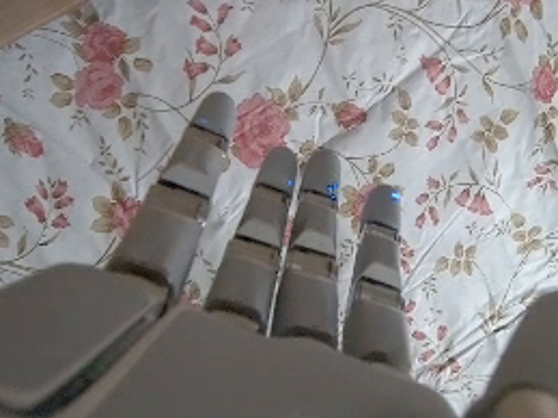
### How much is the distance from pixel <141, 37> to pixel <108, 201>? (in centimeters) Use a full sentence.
The direct distance between pixel <141, 37> and pixel <108, 201> works out to 19.3 centimetres.

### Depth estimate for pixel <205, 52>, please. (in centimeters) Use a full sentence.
From the look of it, pixel <205, 52> is 62.4 centimetres from the camera.

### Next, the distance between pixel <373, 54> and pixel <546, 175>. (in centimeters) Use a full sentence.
The real-world distance between pixel <373, 54> and pixel <546, 175> is approximately 29.5 centimetres.

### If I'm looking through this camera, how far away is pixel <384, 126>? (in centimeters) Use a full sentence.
Relative to the camera, pixel <384, 126> sits at a depth of 63.8 centimetres.

